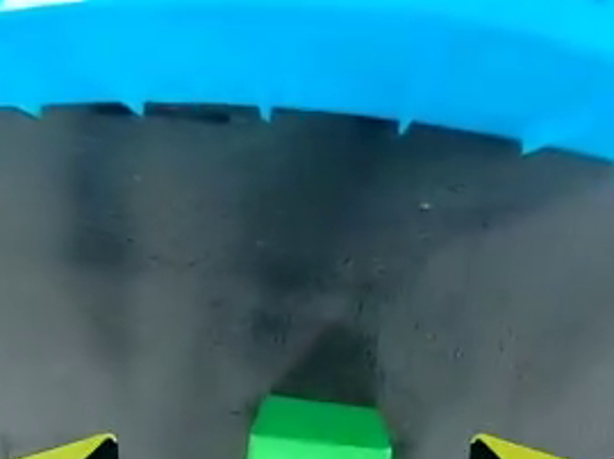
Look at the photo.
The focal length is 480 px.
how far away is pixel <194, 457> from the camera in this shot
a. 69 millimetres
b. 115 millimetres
b.
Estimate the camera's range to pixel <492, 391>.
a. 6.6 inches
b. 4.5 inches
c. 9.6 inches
b.
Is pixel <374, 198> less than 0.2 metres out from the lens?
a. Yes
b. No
a.
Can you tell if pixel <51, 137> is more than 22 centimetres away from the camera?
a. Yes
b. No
b.
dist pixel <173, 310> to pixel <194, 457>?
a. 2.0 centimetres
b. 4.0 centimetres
b.
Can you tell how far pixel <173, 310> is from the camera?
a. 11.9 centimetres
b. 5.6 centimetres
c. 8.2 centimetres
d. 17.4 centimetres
a.
